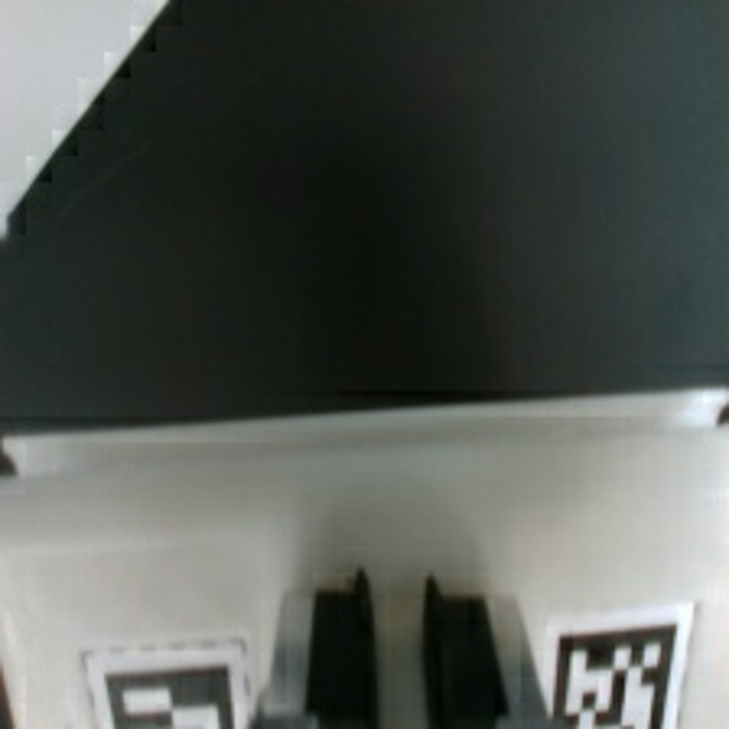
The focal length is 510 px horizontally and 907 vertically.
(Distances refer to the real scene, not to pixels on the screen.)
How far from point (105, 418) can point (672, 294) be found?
5.81 inches

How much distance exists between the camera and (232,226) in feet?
0.421

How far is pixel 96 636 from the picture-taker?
86mm

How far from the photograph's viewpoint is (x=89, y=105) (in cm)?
12.3

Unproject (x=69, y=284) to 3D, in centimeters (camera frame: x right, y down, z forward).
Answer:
(-7.7, -1.1, 13.2)

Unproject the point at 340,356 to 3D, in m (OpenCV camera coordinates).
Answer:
(-0.008, 0.000, 0.134)

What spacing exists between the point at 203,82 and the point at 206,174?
0.012 metres

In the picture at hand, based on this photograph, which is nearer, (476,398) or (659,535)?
(659,535)

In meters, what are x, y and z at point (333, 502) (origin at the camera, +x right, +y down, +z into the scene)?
(-0.006, 0.013, 0.083)

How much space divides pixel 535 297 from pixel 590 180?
0.065 ft

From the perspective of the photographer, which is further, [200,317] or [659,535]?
[200,317]

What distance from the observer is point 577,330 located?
13.1 cm

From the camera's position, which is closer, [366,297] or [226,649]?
[226,649]

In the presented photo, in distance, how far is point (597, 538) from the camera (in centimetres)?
8.6

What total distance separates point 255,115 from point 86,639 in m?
0.073

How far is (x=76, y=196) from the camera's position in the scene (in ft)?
0.420

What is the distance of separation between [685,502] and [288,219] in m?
0.090

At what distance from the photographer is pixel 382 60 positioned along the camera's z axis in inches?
4.72

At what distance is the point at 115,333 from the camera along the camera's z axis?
0.441ft

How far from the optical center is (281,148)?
12.4cm

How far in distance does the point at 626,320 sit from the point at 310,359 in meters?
0.080
